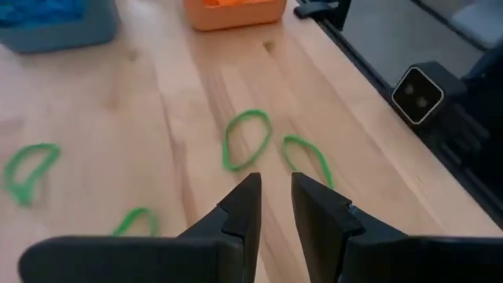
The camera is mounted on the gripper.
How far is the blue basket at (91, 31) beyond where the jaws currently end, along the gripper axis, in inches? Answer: approx. 9.9 inches
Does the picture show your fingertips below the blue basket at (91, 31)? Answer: yes
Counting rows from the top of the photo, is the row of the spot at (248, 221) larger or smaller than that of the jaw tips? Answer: larger
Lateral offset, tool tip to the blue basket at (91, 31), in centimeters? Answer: left 21.7 centimeters
